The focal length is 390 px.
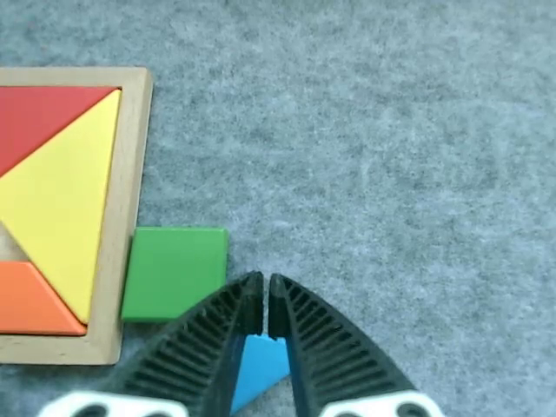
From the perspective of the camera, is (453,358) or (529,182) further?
(529,182)

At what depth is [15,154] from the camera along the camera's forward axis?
0.516 ft

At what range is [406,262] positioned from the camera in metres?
0.154

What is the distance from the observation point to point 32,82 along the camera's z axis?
0.169m

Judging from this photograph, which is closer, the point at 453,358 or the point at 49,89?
the point at 453,358

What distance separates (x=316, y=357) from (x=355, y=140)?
0.349ft

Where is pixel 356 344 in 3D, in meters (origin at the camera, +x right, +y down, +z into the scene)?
(0.016, 0.032, 0.093)

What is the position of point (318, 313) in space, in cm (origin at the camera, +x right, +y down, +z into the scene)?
(0.8, 2.8, 10.5)

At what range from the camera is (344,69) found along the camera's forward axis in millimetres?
181

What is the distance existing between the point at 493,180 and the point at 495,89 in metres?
0.045

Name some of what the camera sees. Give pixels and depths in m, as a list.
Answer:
- green square (175, 272): 0.144 m

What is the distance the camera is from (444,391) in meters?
0.140

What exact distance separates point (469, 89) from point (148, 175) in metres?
0.147

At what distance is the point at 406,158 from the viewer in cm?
16.8

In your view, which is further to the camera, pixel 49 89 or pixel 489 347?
pixel 49 89

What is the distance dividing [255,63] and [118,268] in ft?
0.353

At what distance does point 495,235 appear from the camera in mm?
157

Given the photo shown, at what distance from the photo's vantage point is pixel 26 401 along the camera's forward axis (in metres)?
0.139
